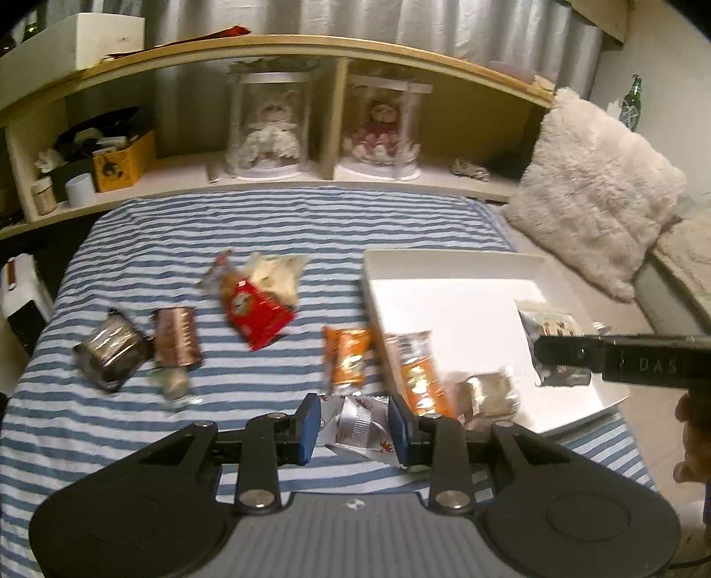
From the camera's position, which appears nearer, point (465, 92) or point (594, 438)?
point (594, 438)

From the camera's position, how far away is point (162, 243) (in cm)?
42.4

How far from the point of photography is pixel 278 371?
341 millimetres

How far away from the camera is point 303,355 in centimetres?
36.1

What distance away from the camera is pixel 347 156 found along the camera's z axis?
65.4cm

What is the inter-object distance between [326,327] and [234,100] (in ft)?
1.51

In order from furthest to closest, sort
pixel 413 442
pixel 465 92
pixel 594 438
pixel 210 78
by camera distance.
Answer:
pixel 465 92 > pixel 210 78 > pixel 594 438 > pixel 413 442

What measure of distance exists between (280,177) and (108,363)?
47.7 cm

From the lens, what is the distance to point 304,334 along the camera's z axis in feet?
1.24

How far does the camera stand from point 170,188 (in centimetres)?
54.4

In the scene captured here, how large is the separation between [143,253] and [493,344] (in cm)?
50.4

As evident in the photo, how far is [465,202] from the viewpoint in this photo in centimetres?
66.0

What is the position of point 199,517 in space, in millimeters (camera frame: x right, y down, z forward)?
(-30, 37, 51)

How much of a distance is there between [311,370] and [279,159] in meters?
0.45

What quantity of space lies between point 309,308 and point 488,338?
23.5 centimetres

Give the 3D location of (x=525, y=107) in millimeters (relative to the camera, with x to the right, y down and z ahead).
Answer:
(528, -670, 760)

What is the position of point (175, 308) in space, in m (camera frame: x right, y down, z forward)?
(-0.203, -0.018, 0.339)

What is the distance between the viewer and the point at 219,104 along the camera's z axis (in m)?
0.66

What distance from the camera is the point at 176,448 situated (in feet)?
0.26

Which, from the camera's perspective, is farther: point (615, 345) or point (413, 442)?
point (615, 345)

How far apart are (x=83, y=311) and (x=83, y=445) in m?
0.18

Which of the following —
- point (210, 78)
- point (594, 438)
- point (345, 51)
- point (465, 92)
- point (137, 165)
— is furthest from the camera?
point (465, 92)

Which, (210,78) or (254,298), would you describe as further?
(210,78)
